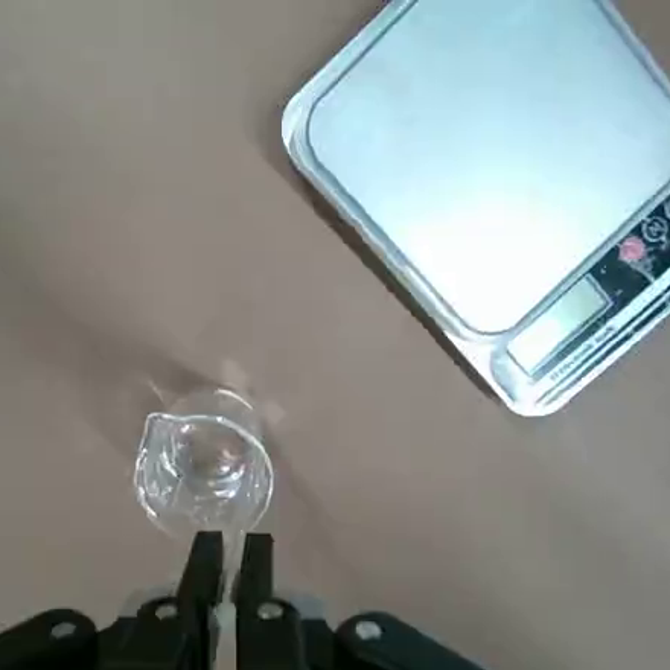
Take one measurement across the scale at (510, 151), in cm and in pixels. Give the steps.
True size ~ 14.6 cm
Edge pixels: (395, 277), (648, 55)
Apparent size = sqrt((648 - 395)**2 + (277 - 55)**2) = 337 px
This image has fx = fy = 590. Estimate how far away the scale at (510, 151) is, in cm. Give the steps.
Depth = focal length * true size / apparent size = 590 * 14.6 / 337 = 25.6 cm
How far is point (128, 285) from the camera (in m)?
0.304
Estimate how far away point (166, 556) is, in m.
0.334
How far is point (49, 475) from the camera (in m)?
0.322
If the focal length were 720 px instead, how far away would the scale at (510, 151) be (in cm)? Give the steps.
Depth = focal length * true size / apparent size = 720 * 14.6 / 337 = 31.2 cm
